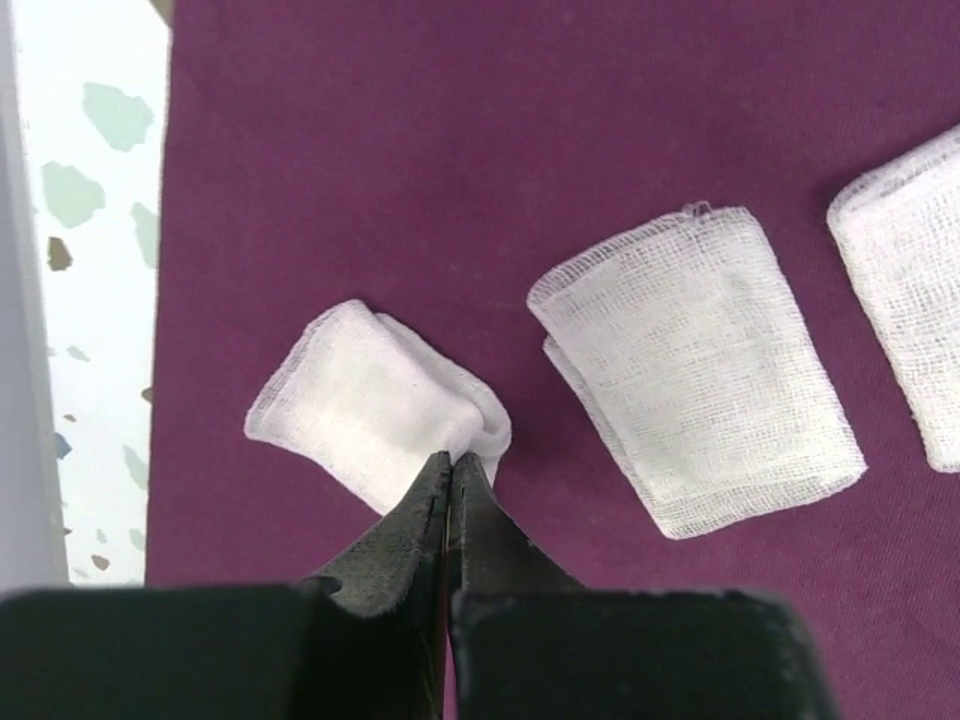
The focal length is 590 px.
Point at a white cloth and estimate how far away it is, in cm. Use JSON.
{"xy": [678, 341], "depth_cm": 12.4}
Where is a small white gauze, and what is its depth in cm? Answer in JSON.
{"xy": [365, 401], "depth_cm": 15.4}
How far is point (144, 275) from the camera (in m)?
0.168
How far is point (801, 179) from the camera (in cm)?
10.5
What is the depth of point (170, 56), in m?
0.133
